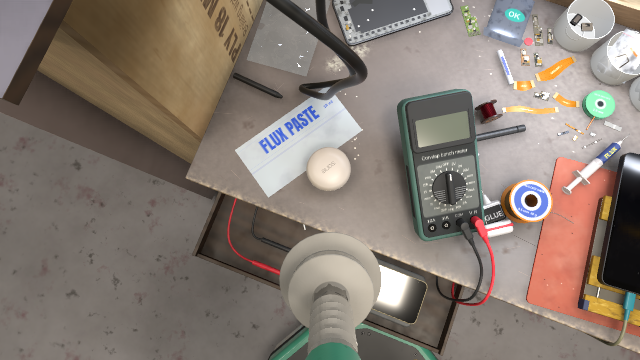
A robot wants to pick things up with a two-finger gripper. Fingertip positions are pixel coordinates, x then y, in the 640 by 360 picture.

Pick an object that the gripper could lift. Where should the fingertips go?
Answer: [[299, 171], [357, 169]]

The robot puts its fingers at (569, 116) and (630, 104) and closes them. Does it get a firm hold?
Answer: Yes

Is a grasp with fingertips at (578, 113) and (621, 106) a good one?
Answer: Yes

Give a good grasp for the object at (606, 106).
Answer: [[571, 89], [623, 122]]

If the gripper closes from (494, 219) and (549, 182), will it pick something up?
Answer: Yes

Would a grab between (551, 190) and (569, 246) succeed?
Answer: No

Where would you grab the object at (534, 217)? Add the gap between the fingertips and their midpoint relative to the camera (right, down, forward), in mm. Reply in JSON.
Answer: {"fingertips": [[514, 175], [532, 230]], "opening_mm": 71, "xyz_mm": [252, 28, 522]}

